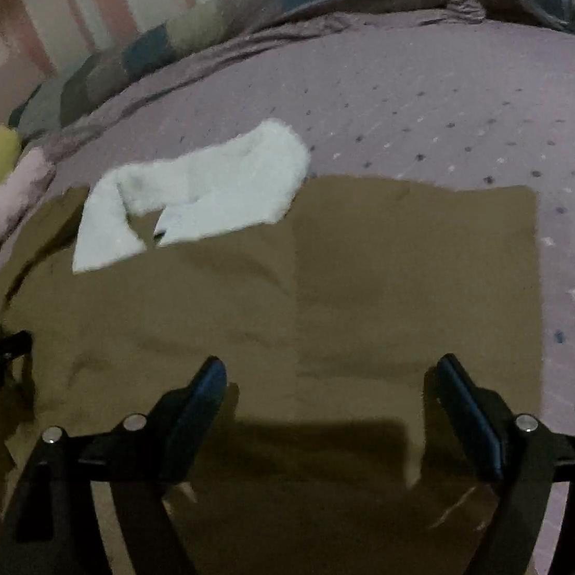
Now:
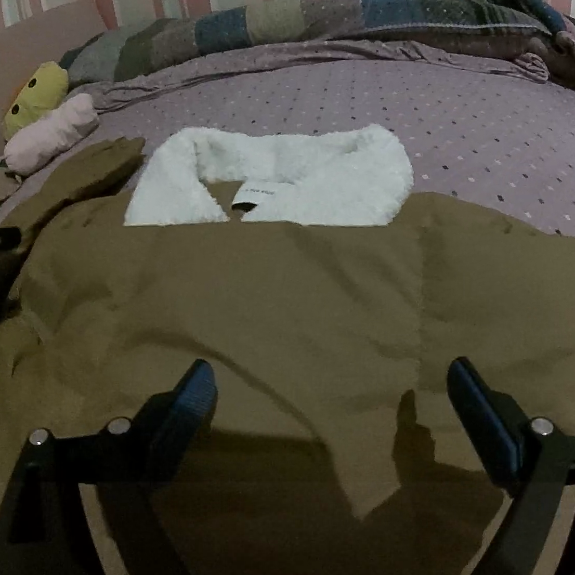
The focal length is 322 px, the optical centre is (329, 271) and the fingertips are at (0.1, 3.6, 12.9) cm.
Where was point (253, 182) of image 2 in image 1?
[169, 207]
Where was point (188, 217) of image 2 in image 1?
[115, 256]
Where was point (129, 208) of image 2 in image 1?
[74, 259]
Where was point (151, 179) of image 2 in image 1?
[85, 228]
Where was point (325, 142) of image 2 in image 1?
[227, 150]
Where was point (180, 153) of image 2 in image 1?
[107, 197]
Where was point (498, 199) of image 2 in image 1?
[417, 160]
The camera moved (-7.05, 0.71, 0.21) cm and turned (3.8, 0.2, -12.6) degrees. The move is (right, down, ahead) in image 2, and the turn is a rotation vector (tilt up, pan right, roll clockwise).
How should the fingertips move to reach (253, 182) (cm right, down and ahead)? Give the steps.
Match in image 1: (169, 207)
Lens distortion: too large to triangulate
Estimated depth: about 28.7 cm
Right of the camera: about -7.1 cm
Down from the camera: about -8.3 cm
Offset = (right, down, depth) - fingertips = (-7.1, -8.3, 28.7) - (0.1, 3.6, 12.9) = (-7.2, -11.9, 15.8) cm
If I closed now, would that point be between the fingertips? no
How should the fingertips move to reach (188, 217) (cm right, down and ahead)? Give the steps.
Match in image 1: (115, 256)
Lens distortion: too large to triangulate
Estimated depth: about 23.2 cm
Right of the camera: about -11.0 cm
Down from the camera: about -4.2 cm
Offset = (right, down, depth) - fingertips = (-11.0, -4.2, 23.2) - (0.1, 3.6, 12.9) = (-11.1, -7.8, 10.3) cm
If I closed now, would that point be between the fingertips? no
